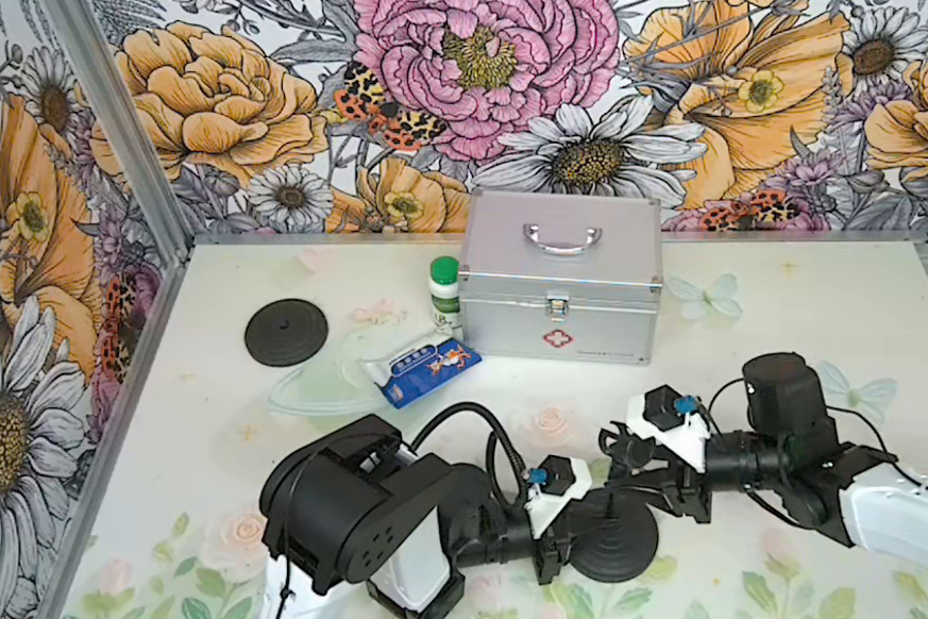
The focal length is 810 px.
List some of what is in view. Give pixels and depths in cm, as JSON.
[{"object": "black round base", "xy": [280, 333], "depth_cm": 110.4}, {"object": "blue snack packet", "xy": [429, 365], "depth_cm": 105.3}, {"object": "green capped white bottle", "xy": [444, 281], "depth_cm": 105.3}, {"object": "clear plastic bag", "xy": [337, 384], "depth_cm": 107.3}]
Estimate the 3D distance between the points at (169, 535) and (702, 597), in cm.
61.1
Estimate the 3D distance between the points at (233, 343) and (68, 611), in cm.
38.4
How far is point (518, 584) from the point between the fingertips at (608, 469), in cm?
18.1
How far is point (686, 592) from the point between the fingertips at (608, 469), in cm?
18.2
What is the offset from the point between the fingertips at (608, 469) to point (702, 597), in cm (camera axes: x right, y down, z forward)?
10.7, 15.0, 5.2
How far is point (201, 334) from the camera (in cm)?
113.3
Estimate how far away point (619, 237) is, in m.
1.020
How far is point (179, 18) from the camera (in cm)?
99.9
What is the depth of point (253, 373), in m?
1.080
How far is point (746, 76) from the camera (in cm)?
105.8
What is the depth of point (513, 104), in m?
1.093
